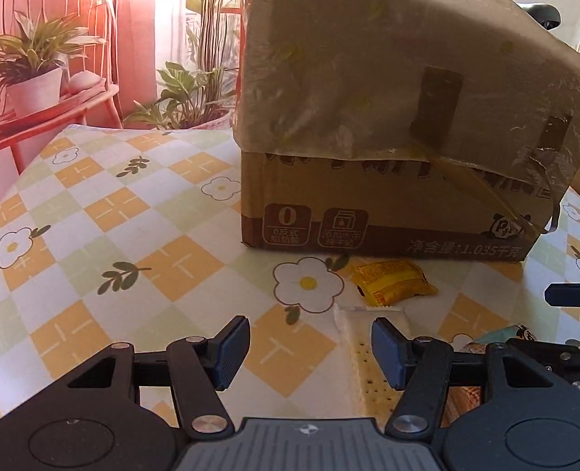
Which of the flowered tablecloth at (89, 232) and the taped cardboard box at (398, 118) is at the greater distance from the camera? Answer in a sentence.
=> Comparing the taped cardboard box at (398, 118) and the flowered tablecloth at (89, 232), the more distant object is the flowered tablecloth.
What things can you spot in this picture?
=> I can see a cardboard box, several small wrapped items, a patterned tablecloth, potted plants, red furniture and a black gripper.
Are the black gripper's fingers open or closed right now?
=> They look open.
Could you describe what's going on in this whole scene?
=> A black gripper is reaching over a table covered with a checked, flowery cloth, where a few small wrapped items lie near its fingers. A big cardboard box with tape on it stands behind them. Green potted plants and some red furniture can be seen in the background.
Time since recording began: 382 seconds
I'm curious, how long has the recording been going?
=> The recording has been going for 382 seconds.
